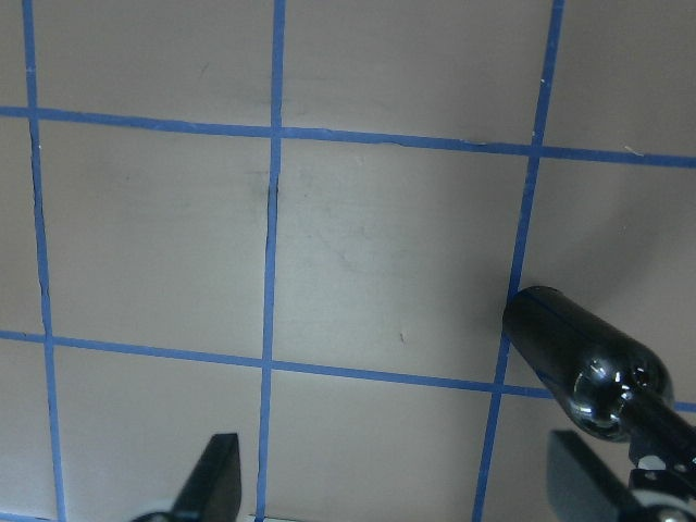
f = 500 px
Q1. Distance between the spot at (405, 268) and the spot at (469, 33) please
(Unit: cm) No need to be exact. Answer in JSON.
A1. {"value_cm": 22}

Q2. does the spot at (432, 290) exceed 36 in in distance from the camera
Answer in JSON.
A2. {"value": false}

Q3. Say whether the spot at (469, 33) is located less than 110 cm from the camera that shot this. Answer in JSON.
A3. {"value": true}

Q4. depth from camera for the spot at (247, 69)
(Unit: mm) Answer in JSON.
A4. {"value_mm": 463}

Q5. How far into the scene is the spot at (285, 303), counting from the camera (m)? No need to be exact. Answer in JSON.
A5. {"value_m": 0.51}

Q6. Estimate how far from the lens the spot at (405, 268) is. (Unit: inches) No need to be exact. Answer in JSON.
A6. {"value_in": 19}

